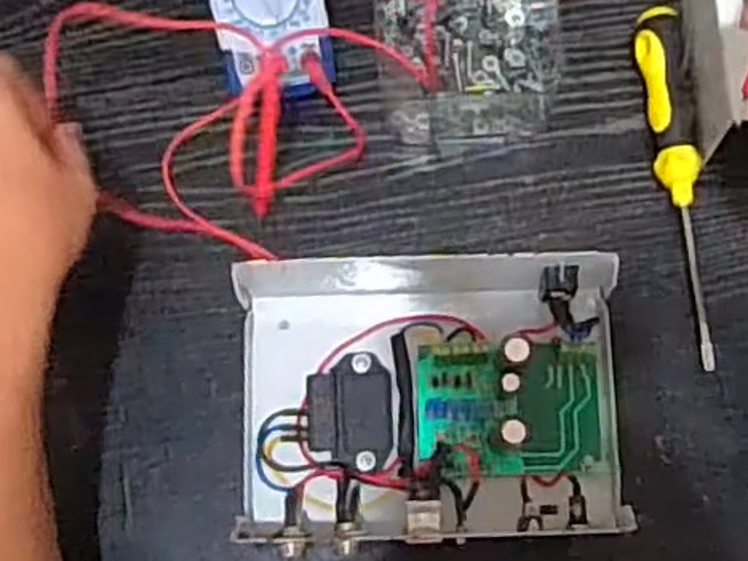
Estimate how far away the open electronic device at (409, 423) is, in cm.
51.9
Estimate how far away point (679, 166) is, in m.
0.54
